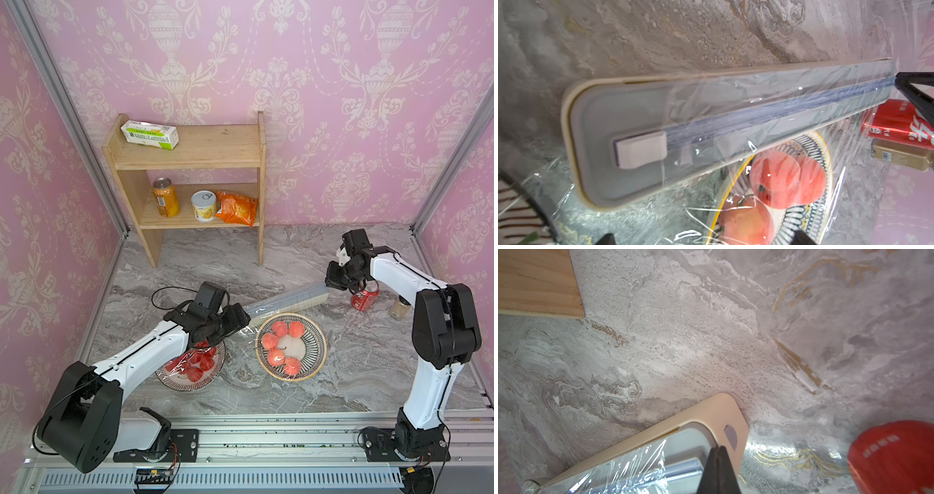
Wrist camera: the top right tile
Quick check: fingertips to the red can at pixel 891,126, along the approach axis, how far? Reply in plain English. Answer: Around 23.4 cm to go.
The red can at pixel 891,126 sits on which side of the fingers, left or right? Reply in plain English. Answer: Right, that's it.
